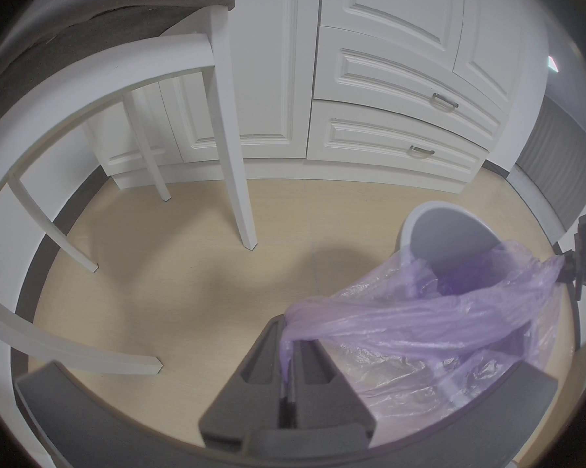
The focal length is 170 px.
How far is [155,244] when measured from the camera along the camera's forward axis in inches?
15.04

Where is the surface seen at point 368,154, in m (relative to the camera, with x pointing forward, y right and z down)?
(0.486, 0.243, -0.254)

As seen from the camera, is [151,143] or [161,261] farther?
[151,143]

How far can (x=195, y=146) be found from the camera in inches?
17.10

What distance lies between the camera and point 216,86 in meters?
0.135

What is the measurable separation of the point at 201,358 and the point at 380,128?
712mm

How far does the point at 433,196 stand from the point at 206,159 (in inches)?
34.63

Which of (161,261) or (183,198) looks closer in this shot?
(161,261)

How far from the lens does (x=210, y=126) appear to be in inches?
15.49

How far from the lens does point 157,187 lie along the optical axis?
439 millimetres

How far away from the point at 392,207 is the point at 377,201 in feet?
0.178

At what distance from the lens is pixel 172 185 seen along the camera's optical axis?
53.3 centimetres

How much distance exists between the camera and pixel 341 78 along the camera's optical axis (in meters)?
0.312

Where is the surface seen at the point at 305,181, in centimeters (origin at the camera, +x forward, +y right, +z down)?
(57.0, 4.3, -18.2)

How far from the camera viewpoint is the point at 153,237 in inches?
15.52

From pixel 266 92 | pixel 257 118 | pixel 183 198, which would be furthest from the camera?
pixel 183 198

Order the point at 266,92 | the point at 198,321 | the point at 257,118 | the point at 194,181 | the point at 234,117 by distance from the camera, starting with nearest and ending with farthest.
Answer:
the point at 234,117
the point at 198,321
the point at 266,92
the point at 257,118
the point at 194,181

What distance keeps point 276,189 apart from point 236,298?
14.01 inches

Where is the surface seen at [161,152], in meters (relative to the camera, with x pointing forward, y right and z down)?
(0.427, -0.427, -0.265)

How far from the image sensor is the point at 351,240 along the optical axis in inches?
16.90

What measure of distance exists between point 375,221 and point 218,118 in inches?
18.31

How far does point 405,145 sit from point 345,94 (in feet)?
0.860

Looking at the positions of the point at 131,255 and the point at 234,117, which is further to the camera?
the point at 131,255
